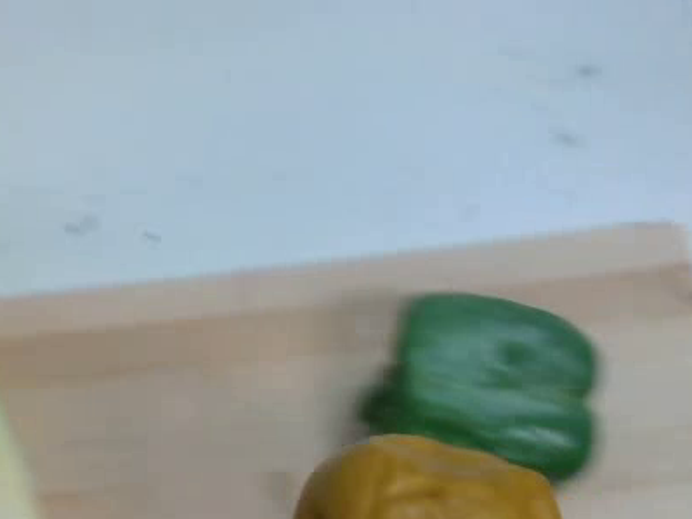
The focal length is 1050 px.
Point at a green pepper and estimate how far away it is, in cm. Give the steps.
Location: (493, 384)
Opposite edges: (393, 354), (592, 407)
Size in pixels = sqrt((592 - 393)**2 + (407 - 354)**2) = 206 px
True size ~ 7.7 cm
Depth = focal length * true size / size in pixels = 1050 * 7.7 / 206 = 39.2 cm
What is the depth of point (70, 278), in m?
0.47
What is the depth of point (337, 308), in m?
0.46
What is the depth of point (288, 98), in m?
0.50
